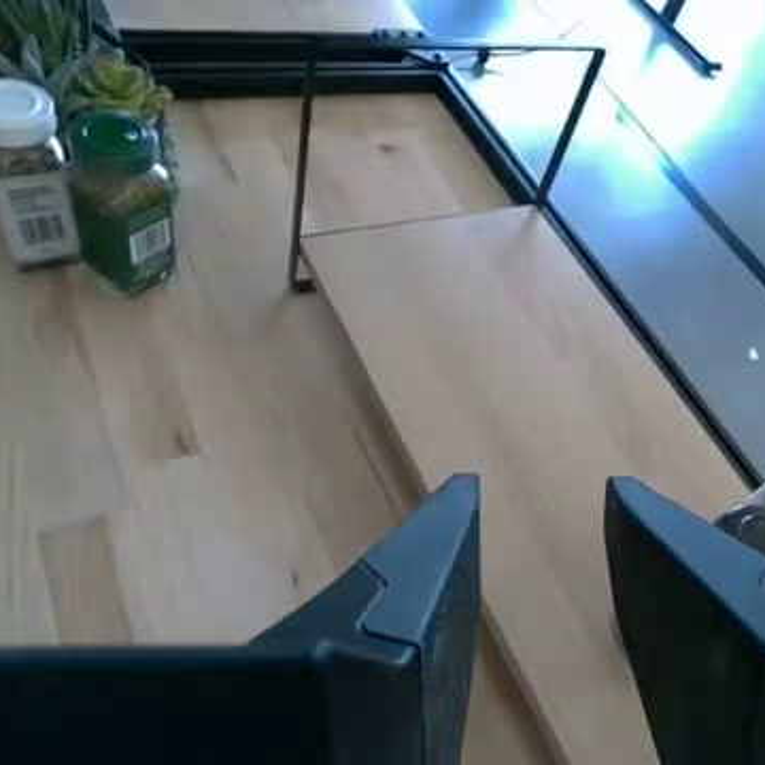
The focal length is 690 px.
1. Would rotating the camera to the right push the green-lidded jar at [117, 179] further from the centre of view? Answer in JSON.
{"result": "yes"}
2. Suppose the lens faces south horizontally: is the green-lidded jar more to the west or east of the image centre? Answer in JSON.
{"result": "east"}
